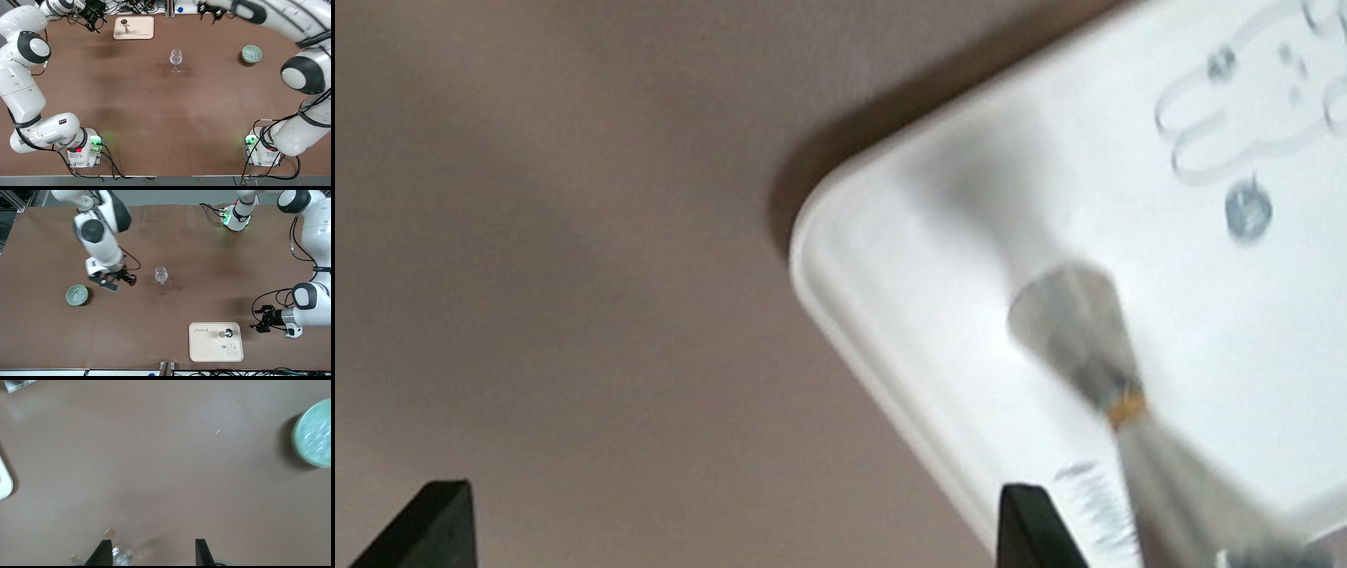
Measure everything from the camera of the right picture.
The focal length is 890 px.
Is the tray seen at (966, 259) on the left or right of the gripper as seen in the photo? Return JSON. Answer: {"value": "right"}
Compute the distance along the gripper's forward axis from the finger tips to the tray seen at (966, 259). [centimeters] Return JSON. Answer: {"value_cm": 13.9}
